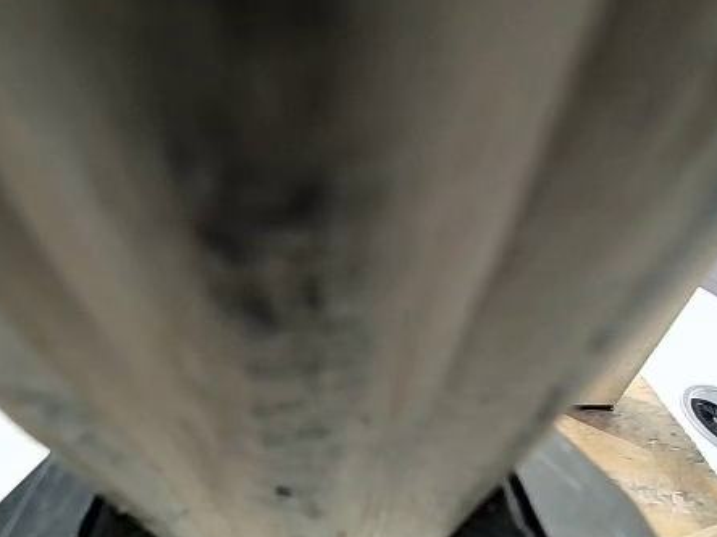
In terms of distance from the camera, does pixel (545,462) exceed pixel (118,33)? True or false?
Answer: True
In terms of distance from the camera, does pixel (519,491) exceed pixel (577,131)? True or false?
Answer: True
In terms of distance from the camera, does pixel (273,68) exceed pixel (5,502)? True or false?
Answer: False
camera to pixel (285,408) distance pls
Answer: 2 inches, roughly.
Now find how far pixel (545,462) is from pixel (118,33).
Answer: About 3 inches, straight-line.
